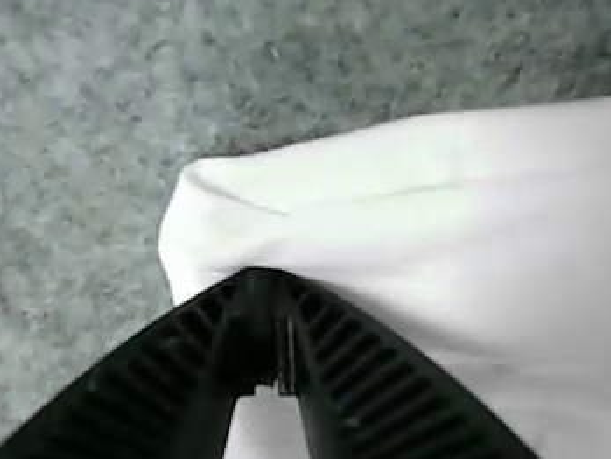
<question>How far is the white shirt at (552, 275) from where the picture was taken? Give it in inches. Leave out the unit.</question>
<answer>4</answer>
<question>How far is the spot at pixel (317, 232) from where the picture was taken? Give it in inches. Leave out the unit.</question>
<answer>4</answer>
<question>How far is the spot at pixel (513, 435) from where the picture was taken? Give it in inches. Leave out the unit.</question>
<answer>4</answer>
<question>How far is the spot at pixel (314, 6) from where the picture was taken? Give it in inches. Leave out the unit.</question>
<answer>4</answer>
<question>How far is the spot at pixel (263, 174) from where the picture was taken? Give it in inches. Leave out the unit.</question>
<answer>4</answer>
